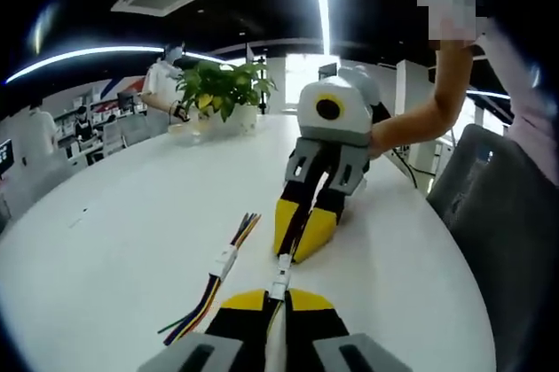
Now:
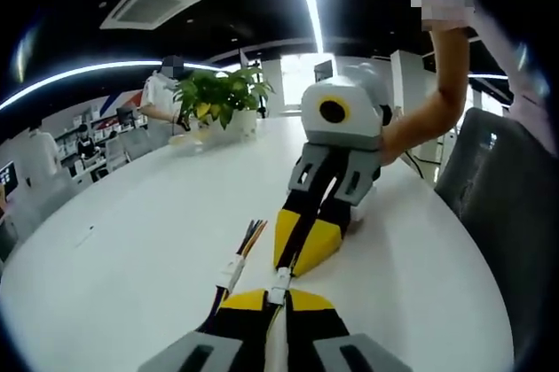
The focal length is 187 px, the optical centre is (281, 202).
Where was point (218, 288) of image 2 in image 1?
[211, 276]
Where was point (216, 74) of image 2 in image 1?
[221, 67]
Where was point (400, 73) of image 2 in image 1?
[404, 81]
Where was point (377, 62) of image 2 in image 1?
[382, 69]
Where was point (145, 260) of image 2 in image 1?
[139, 245]
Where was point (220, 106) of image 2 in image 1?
[222, 99]
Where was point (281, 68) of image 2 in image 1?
[286, 66]
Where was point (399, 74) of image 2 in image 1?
[403, 83]
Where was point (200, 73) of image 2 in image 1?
[205, 64]
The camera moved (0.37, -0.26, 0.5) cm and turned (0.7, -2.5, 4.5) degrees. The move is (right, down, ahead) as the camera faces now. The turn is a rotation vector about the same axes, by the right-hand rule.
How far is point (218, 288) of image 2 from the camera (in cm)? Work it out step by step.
Same point in image 1: (211, 276)
Lens distortion: too large to triangulate
Depth ≈ 12.2 cm
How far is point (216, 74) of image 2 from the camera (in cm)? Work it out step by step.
Same point in image 1: (221, 67)
Lens distortion: too large to triangulate
Depth ≈ 51.9 cm
